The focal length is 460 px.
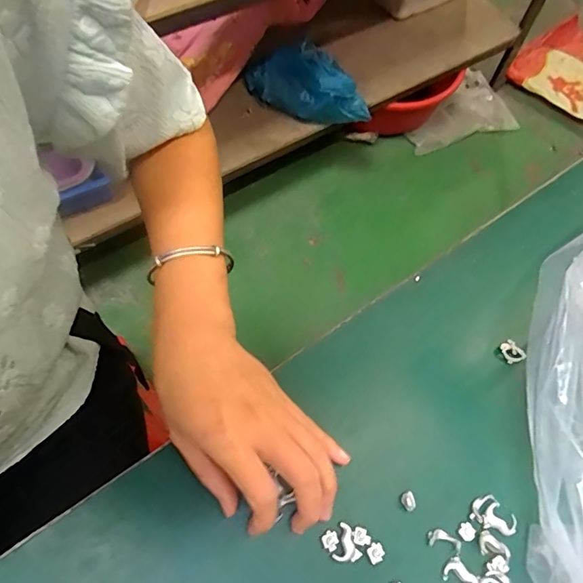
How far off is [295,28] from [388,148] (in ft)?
1.35

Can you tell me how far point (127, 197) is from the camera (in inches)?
37.27

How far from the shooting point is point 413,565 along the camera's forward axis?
27.1 centimetres

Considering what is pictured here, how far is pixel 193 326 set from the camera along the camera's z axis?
0.29 metres

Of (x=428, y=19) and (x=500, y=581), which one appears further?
(x=428, y=19)

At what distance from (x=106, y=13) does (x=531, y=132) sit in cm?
147.7

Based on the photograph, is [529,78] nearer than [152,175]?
No

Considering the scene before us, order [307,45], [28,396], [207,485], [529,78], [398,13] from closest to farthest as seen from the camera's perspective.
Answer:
[207,485] → [28,396] → [307,45] → [398,13] → [529,78]

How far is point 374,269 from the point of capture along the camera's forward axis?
3.692ft

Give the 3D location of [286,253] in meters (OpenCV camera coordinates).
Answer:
(-0.013, -0.096, 1.186)

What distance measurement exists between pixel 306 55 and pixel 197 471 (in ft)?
3.27

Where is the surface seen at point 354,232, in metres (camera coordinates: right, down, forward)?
(0.161, -0.151, 1.190)

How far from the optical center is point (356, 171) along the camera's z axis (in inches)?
51.83

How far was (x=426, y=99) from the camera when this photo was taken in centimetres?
122.1

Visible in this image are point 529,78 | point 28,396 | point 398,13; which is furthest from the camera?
point 529,78

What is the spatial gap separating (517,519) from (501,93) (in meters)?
1.51

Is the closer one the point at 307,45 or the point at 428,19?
the point at 307,45

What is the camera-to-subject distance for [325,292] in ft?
3.69

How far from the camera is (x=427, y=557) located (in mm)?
274

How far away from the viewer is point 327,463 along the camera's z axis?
0.890 feet

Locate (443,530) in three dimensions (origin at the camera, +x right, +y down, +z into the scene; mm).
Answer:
(93, 146, 282)

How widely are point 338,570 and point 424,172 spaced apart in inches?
47.47

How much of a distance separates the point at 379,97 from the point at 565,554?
1.17 metres
